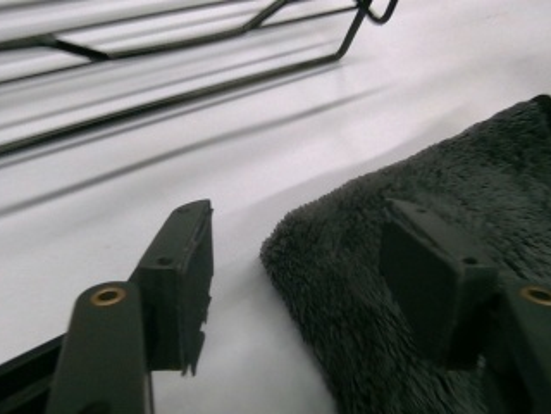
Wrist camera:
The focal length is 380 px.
From the camera's viewpoint, is point 143,275 closer in than point 501,85? Format: JSON Answer: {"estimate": true}
From the camera's viewpoint, is point 114,202 closer in than point 117,40? Format: JSON Answer: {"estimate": true}
From the camera's viewpoint, is point 469,19 closer in than point 352,326? Format: JSON Answer: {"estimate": false}
In this picture, how far from the camera is point 548,104 in millimetres? Format: JSON Answer: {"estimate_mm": 159}
